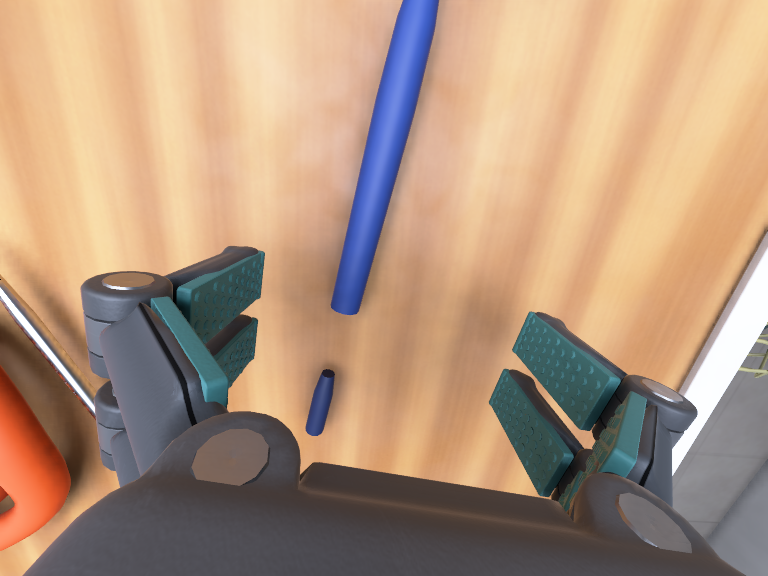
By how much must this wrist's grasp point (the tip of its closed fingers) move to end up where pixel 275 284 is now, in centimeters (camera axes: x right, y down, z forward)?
(-6.3, -2.2, 3.5)

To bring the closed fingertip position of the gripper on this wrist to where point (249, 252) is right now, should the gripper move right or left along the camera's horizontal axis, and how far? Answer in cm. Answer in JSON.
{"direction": "left", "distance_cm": 5.1}

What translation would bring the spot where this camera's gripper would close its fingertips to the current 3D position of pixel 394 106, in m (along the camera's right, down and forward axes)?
(0.002, -0.095, -0.009)

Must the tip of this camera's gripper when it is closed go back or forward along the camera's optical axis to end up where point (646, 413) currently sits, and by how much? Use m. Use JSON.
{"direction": "back", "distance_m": 0.059}

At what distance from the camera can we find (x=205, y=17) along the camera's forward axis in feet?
0.398

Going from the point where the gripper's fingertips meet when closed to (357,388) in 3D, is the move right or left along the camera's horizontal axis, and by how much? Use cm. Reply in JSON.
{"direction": "left", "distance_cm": 1.9}

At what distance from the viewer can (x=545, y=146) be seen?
5.53 inches

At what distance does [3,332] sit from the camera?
0.169 metres

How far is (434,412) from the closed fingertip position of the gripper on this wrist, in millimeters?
99

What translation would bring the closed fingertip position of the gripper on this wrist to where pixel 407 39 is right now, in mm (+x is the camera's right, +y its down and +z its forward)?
(7, -117, -16)

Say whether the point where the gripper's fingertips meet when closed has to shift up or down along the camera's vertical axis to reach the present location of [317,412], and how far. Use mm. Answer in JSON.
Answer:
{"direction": "down", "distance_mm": 56}

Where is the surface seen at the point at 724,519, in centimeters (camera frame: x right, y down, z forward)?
(170.9, 116.2, 144.4)

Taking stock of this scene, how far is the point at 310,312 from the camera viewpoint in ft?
0.553

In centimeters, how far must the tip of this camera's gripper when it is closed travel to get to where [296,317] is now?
6.8

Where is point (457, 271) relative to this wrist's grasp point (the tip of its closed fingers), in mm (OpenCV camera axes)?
(39, -30, 34)

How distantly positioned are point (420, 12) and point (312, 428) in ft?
0.704

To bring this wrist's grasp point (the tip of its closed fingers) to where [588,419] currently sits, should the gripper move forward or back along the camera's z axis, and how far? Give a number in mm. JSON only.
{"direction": "back", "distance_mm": 41}

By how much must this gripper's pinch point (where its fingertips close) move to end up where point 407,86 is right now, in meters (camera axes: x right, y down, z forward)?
(0.008, -0.102, -0.011)
